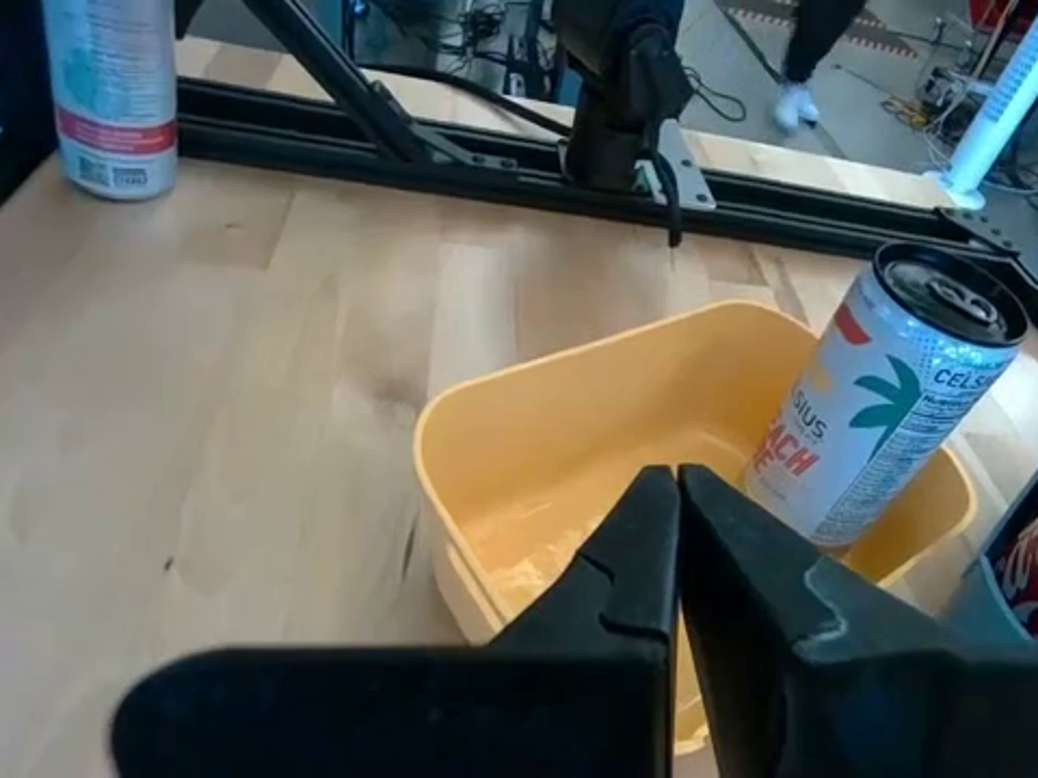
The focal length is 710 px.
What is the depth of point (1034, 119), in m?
3.275
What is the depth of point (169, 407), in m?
0.317
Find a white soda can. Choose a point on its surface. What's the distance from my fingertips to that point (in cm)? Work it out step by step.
Where the fingertips would meet: pixel (672, 508), depth ≈ 10.9 cm
White soda can: pixel (926, 327), depth ≈ 21.9 cm
Ahead = object depth - fingertip depth = 21.9 - 10.9 = 11.0 cm
Right of the fingertips ≈ 9.0 cm
Down from the fingertips ≈ -3.7 cm
Straight-line distance = √(ahead² + right² + down²) = √(11.0² + 9.0² + (-3.7)²) = 14.7 cm
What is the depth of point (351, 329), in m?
0.382
